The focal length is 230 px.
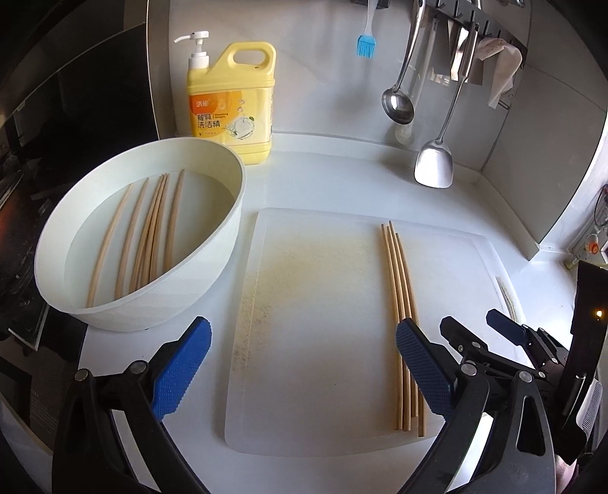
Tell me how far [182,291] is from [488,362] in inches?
9.05

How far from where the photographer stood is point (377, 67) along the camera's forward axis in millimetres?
309

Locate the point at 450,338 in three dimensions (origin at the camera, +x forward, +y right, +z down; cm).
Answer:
(15.3, 11.8, 6.8)

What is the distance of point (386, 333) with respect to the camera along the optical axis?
20.2 centimetres

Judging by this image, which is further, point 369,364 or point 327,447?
point 369,364

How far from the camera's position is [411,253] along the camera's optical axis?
272 millimetres

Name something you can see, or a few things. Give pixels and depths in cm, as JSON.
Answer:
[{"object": "white basin", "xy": [213, 247], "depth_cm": 17.5}]

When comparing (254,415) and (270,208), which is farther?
(270,208)

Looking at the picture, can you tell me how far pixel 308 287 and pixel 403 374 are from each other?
0.124m

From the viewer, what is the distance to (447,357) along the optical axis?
71mm

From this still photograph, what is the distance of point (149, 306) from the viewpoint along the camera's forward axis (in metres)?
0.147

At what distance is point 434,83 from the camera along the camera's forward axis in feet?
1.031

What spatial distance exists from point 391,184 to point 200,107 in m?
0.353

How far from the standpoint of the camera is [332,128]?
412mm

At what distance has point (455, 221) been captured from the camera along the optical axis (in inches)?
13.80

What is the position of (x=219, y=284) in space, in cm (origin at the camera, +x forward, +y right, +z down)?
(22.8, -8.7, 3.2)

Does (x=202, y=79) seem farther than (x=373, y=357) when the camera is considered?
Yes

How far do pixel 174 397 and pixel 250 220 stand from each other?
0.814ft
